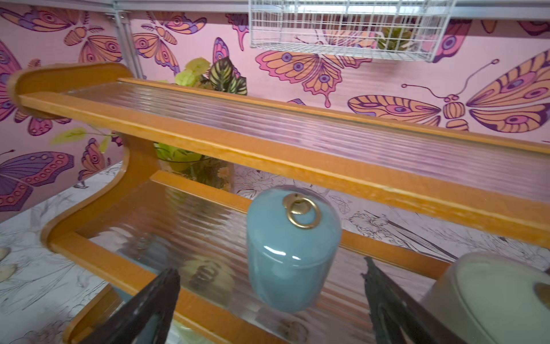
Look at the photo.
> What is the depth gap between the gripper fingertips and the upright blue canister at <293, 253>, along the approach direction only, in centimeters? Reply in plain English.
The gripper's remaining advance to be level with the upright blue canister at <293, 253> is 3.3 cm.
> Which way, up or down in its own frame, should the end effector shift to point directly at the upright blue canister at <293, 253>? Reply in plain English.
To aim directly at the upright blue canister at <293, 253>, the end effector must shift, in its own frame, down.
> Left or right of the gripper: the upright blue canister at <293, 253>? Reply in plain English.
The side of the gripper that the upright blue canister at <293, 253> is on is the right.
